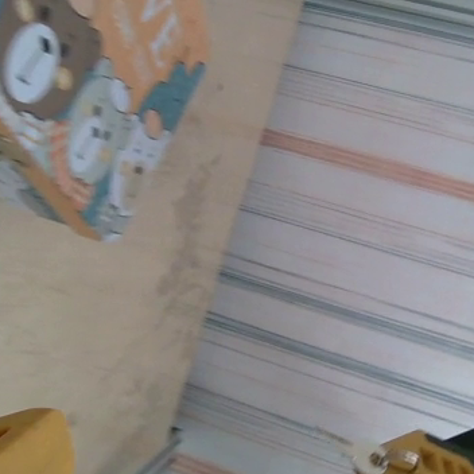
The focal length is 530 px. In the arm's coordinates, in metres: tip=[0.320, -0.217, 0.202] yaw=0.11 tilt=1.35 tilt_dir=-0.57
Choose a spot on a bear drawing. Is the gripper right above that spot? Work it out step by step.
Bear drawing: pixel (46, 41)
Going straight down, the gripper lands: left of the picture
Gap right in the picture ≈ 0.095 m
Gap up in the picture ≈ -0.026 m
Picture right, in the arm's axes = (cos(yaw), sin(yaw)) = (cos(0.11), sin(0.11)) = (0.994, 0.110)
Picture up, in the arm's axes = (-sin(yaw), cos(yaw)) = (-0.110, 0.994)
Move = gap right × picture right + gap up × picture up = 0.095 × (0.994, 0.110) + (-0.026) × (-0.110, 0.994) = (0.097, -0.015) m
Goal = tip + move = (0.320, -0.217) + (0.097, -0.015) = (0.417, -0.232) m
Distance to move = √(0.097² + (-0.015)²) = 0.098 m
Lined up (within 0.02 m)? 0.098 ≥ 0.02, so no
